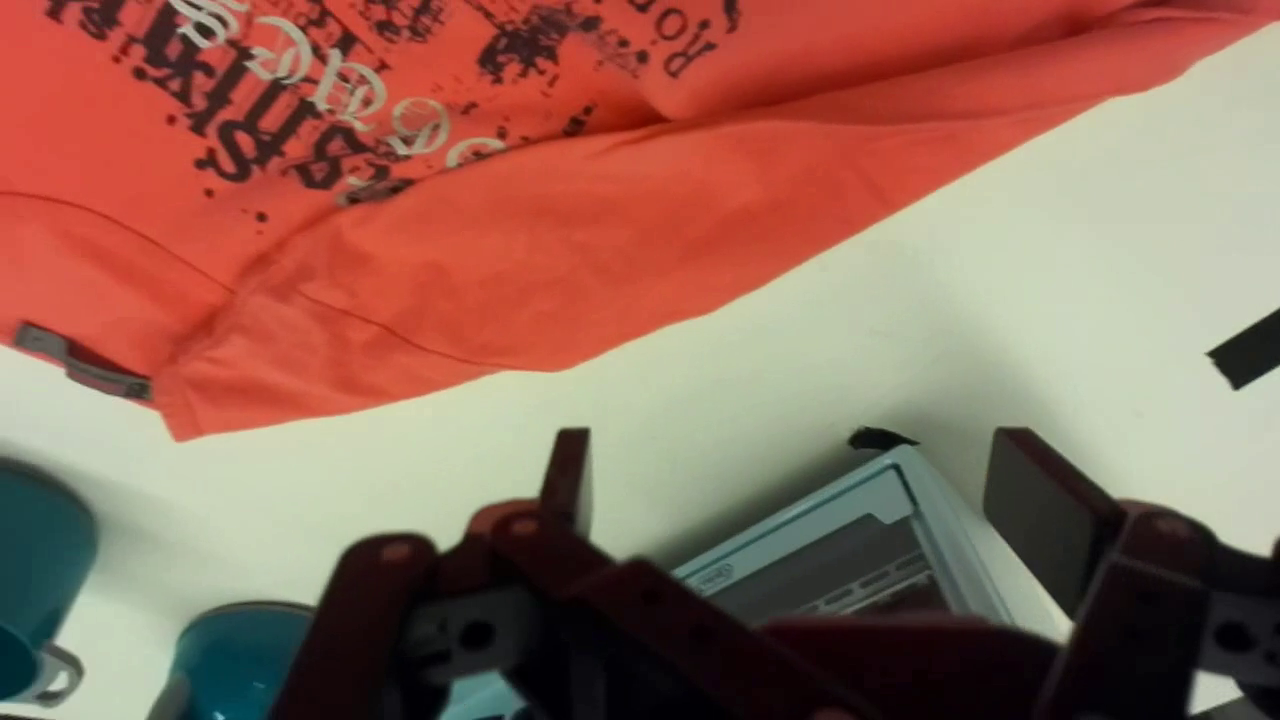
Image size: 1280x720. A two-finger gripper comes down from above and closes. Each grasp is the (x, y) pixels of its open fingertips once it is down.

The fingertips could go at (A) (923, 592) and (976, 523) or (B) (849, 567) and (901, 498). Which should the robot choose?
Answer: A

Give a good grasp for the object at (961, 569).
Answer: [[925, 590], [998, 540]]

